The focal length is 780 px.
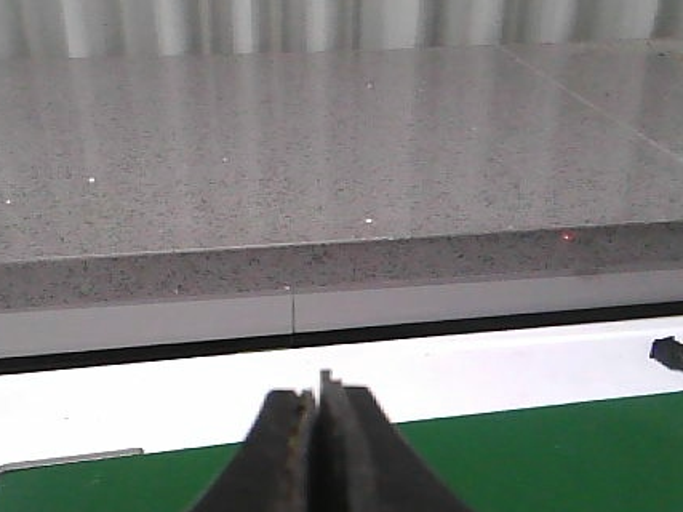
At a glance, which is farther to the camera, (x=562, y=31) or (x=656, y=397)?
(x=562, y=31)

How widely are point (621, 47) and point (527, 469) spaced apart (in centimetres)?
90.6

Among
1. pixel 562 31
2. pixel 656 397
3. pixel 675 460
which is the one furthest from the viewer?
pixel 562 31

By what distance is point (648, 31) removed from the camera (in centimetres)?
119.0

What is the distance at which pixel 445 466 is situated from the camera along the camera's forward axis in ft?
1.375

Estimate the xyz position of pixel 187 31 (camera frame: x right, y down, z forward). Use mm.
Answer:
(-214, -312, 1087)

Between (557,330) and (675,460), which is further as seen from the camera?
(557,330)

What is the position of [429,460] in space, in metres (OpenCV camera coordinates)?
(0.047, 0.110, 0.427)

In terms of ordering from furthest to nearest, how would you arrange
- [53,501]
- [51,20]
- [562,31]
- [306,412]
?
[562,31] > [51,20] > [53,501] > [306,412]

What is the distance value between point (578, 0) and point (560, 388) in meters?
0.765

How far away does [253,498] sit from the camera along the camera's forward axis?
8.5 cm

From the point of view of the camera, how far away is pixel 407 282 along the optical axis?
0.624 metres

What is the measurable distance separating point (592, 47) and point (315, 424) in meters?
1.152

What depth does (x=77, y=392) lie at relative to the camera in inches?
22.69

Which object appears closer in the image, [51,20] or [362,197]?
[362,197]

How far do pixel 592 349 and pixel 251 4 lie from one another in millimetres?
678

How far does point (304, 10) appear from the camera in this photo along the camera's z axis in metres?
1.090

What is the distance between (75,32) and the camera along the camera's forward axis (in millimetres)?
1049

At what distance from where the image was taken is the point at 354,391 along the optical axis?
11.9 centimetres

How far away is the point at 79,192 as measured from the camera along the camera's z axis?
667 millimetres

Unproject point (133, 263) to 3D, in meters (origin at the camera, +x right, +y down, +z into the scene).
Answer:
(-0.152, 0.005, 0.570)

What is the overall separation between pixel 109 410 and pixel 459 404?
25.2cm

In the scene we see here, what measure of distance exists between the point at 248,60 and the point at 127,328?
0.583 metres
